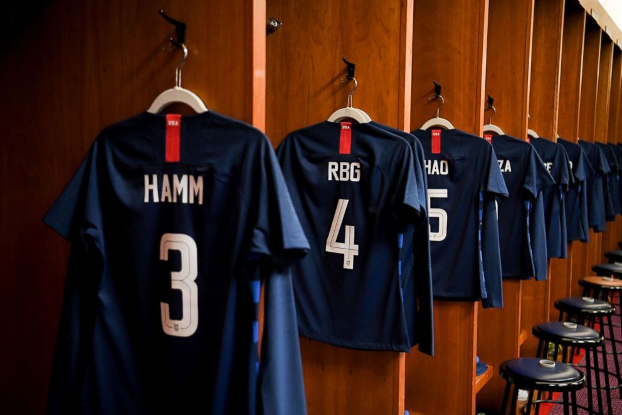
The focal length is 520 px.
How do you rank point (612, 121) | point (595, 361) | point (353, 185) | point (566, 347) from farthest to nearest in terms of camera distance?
point (612, 121)
point (566, 347)
point (595, 361)
point (353, 185)

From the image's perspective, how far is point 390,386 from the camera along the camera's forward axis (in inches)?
78.8

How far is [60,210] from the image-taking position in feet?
4.27

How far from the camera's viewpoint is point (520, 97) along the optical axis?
134 inches

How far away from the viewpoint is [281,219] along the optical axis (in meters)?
1.18

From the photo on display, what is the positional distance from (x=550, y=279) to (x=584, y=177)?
951mm

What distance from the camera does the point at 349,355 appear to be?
2.07 metres

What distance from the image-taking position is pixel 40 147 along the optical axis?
5.60 ft

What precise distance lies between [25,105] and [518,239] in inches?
107

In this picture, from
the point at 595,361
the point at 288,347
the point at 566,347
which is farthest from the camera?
the point at 566,347

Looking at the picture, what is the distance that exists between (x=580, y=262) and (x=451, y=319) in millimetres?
3935

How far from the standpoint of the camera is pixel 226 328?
124 centimetres

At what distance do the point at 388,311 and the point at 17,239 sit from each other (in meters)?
1.33

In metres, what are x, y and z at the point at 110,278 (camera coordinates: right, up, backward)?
(-0.53, -0.19, -1.37)

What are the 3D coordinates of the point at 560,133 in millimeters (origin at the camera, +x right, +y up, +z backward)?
(2314, 685, -4797)

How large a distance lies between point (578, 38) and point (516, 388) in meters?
3.67

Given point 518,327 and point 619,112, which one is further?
point 619,112

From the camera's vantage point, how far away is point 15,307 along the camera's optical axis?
5.93 feet

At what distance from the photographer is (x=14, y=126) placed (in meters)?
1.76

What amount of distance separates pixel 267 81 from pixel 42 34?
0.84 m

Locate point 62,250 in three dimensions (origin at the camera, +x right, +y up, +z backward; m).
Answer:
(-0.82, -0.14, -1.70)

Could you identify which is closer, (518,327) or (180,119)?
(180,119)
